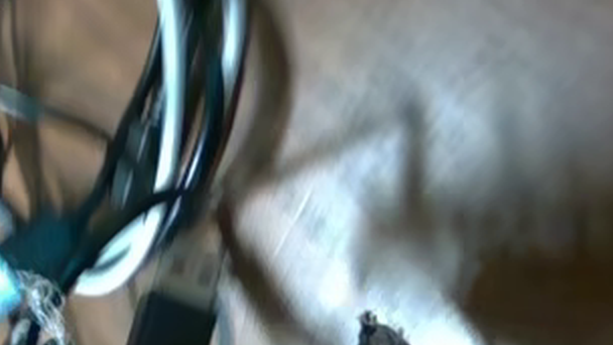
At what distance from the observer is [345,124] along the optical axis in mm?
113

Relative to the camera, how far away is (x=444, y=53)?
102 mm

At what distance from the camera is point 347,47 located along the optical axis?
0.11 meters

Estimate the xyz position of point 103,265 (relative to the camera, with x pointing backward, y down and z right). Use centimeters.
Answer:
(-13.7, 2.0, -4.4)

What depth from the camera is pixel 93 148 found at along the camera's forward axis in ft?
0.50

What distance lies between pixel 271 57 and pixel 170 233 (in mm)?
42

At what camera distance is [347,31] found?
0.359 ft

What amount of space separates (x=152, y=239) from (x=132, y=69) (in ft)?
0.12

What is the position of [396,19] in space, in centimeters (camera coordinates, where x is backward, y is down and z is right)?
(-10.5, -2.4, 1.3)

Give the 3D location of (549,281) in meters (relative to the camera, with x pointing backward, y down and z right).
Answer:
(-0.099, 0.015, 0.034)

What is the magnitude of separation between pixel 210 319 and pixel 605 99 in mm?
77

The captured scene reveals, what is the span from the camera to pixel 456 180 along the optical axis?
10.4 centimetres

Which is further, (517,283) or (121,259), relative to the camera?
(121,259)

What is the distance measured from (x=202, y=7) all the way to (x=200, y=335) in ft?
0.21

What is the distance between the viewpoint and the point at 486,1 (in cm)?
9.7

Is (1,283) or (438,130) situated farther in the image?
(1,283)

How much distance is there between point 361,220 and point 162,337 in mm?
44

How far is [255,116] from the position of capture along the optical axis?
0.403ft

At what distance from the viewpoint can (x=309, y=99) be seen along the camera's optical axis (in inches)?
4.56

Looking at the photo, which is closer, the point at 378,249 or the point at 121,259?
the point at 378,249

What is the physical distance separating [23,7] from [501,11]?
118 millimetres
